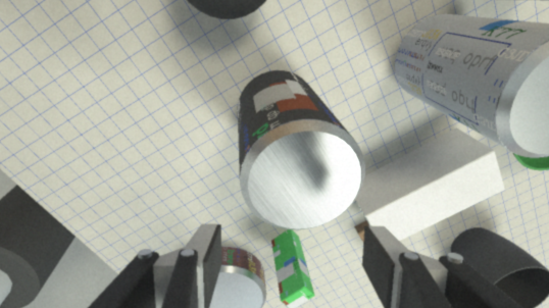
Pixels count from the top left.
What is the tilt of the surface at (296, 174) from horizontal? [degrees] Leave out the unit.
0
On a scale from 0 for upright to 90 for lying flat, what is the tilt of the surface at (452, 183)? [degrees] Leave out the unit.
90
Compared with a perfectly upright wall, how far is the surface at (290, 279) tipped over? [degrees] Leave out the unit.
0
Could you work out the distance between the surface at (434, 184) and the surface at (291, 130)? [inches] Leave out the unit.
6.7
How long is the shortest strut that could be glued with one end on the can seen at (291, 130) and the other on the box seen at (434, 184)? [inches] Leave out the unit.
2.9
